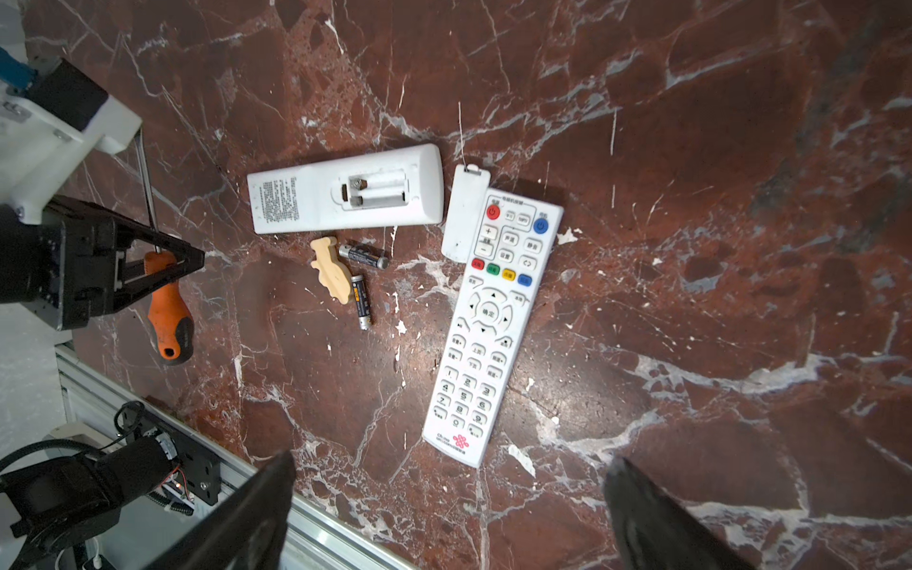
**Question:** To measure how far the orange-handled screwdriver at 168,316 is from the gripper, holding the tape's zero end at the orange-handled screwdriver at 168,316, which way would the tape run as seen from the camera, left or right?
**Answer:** right

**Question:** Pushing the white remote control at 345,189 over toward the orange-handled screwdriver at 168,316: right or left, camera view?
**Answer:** left

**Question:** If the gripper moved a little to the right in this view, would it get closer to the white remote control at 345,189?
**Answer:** no

